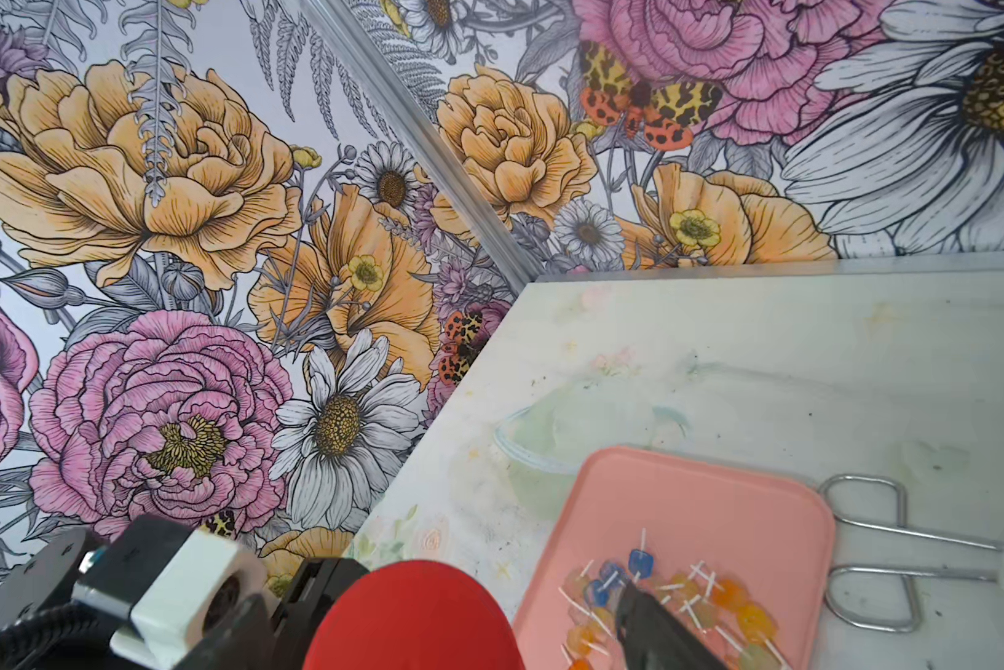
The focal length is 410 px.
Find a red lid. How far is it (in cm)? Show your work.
Pixel: (411, 656)
Edge pixels: (312, 643), (515, 643)
Span in pixels = 515 − 312 = 203 px
True span ≈ 4.5 cm
Depth = focal length × true span / span in pixels = 410 × 4.5 / 203 = 9.1 cm
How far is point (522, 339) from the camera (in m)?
0.726
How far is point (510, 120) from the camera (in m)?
0.597
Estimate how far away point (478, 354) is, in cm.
85.0
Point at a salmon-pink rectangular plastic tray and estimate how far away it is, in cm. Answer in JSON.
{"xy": [751, 522], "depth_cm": 34.8}
